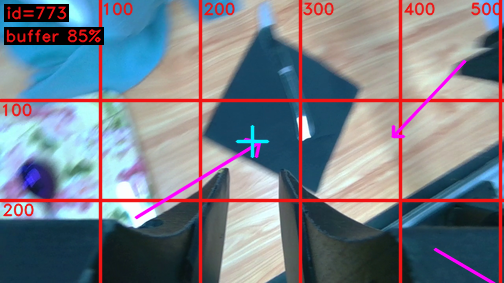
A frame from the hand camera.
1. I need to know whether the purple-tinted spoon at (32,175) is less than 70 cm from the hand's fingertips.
Yes
